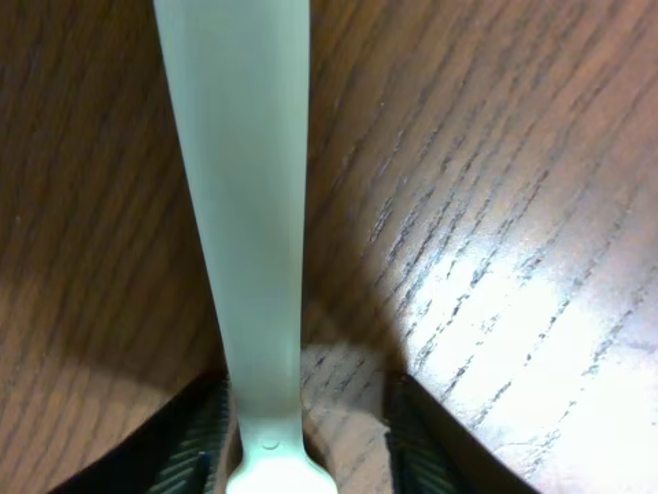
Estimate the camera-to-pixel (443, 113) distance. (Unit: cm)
7.5 cm
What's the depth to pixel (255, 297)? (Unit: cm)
7.8 cm
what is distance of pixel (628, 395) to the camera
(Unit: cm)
9.8 cm
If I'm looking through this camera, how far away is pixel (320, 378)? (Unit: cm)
9.4 cm
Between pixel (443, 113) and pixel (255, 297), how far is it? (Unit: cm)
4.5 cm
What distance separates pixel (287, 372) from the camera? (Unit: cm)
8.5 cm
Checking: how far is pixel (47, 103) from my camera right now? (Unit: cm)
7.2 cm
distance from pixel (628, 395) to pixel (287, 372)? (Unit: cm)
7.3 cm
